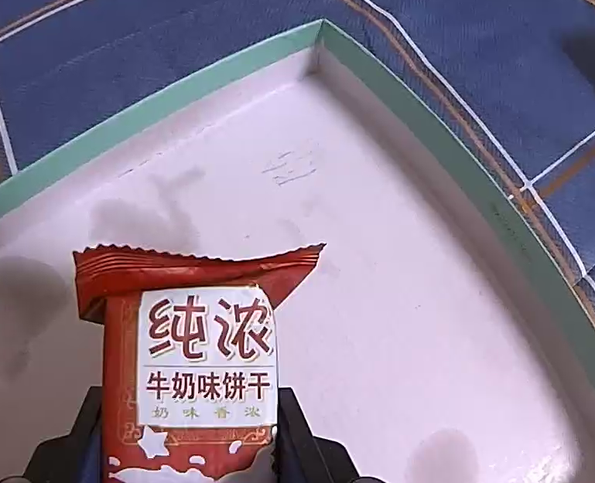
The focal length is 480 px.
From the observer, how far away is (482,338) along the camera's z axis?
16.8cm

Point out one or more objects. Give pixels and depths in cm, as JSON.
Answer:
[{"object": "milk biscuit packet", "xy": [193, 411], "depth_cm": 9.1}]

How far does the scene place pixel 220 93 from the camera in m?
0.185

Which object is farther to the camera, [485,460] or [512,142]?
[512,142]

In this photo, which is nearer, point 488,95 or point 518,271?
point 518,271

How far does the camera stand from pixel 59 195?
0.168 meters

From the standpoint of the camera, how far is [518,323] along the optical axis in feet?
0.559

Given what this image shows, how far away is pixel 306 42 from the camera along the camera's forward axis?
191 mm

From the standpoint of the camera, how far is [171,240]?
17.3cm

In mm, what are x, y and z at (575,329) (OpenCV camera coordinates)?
(103, 29, 150)

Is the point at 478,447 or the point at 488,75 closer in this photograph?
the point at 478,447

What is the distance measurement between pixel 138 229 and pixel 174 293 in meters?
0.083

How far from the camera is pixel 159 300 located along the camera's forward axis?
0.323 ft

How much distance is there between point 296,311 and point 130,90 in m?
0.127

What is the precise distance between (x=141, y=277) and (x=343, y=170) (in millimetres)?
112

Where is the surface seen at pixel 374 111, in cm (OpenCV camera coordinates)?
(3.4, -5.4, 19.4)

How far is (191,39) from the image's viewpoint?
219 millimetres

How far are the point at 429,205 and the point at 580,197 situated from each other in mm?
85
